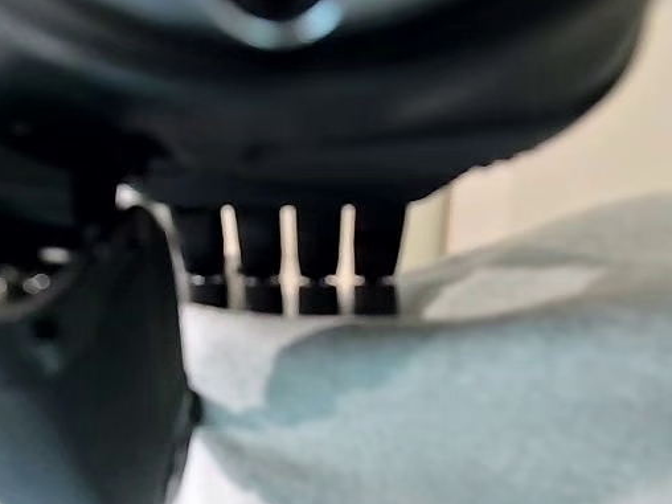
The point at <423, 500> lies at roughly 0.12 m from the camera.
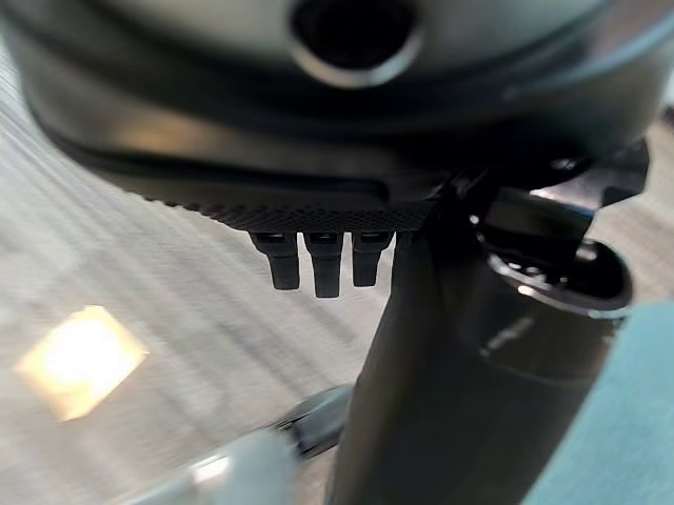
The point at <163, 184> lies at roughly 0.06 m from the camera.
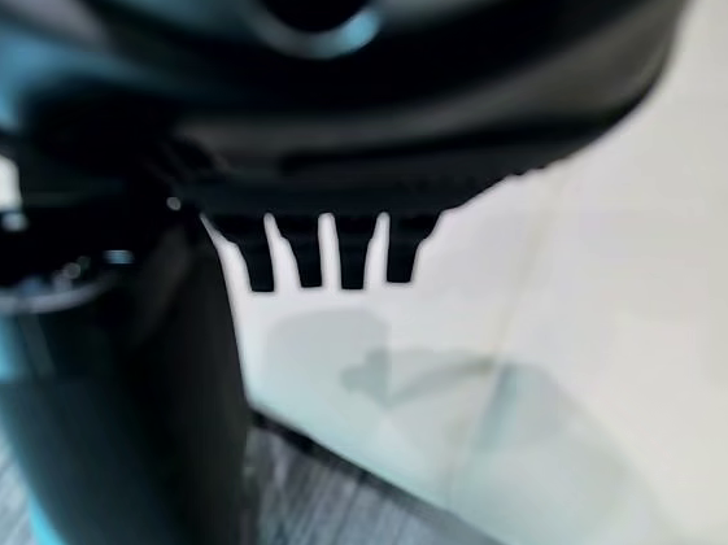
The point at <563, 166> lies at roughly 0.25 m from the camera.
